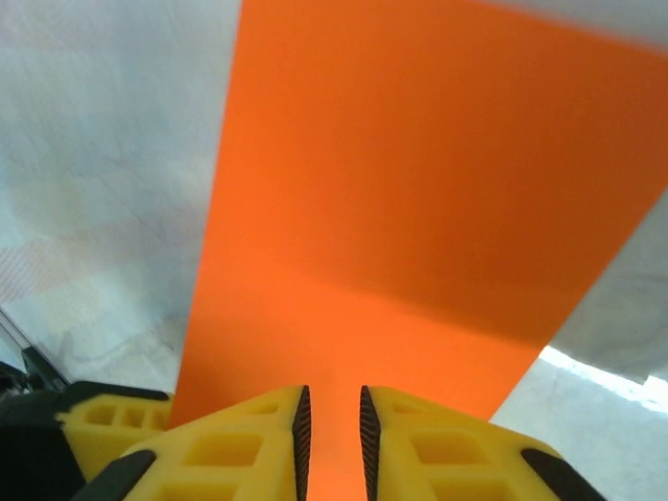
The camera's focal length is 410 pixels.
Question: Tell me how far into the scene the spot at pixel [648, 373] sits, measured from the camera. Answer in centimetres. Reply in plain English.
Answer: The estimated depth of the spot at pixel [648, 373] from the camera is 8.8 centimetres.

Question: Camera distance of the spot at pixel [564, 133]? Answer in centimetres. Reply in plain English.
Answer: From the viewpoint of this photo, the spot at pixel [564, 133] is 8.4 centimetres away.

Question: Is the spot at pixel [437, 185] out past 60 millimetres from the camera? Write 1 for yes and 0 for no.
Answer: 1

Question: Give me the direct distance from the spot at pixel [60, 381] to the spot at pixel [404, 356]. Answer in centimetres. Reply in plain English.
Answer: The straight-line distance between the spot at pixel [60, 381] and the spot at pixel [404, 356] is 41.6 centimetres.

